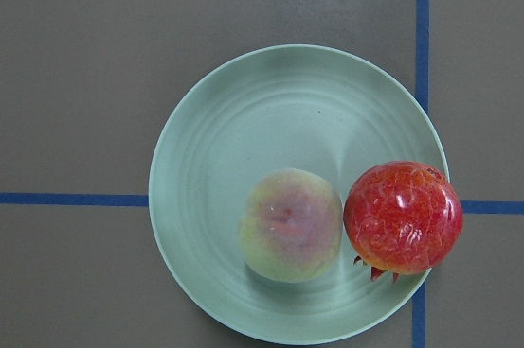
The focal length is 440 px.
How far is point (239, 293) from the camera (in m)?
0.357
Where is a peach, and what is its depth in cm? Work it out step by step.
Pixel: (290, 227)
Opposite edges: (283, 281), (299, 170)
Apparent size = sqrt((299 - 283)^2 + (281 - 170)^2) = 112 px
Physical size ≈ 7.8 cm
Depth = focal length * physical size / apparent size = 440 * 7.8 / 112 = 30.6 cm
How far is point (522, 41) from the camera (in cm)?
35.0
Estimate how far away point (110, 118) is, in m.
0.381
